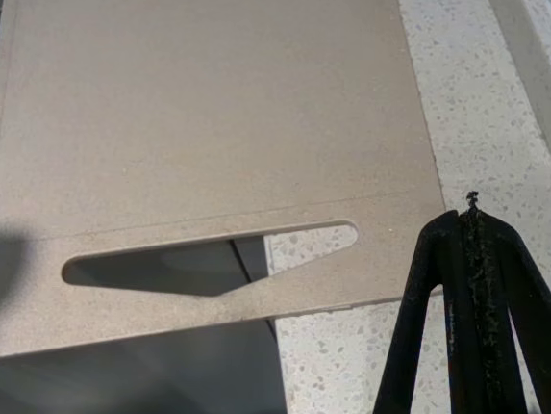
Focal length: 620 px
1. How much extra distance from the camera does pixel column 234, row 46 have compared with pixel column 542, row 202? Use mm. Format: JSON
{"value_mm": 82}
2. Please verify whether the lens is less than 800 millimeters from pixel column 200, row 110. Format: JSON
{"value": true}
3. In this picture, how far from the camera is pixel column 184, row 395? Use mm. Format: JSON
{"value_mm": 752}
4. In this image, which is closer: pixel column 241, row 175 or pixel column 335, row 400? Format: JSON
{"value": "pixel column 335, row 400"}
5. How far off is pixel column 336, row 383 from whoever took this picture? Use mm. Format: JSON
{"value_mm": 294}
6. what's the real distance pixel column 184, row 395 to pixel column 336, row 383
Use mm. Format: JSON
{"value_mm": 497}
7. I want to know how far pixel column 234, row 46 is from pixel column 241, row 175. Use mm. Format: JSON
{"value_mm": 96}
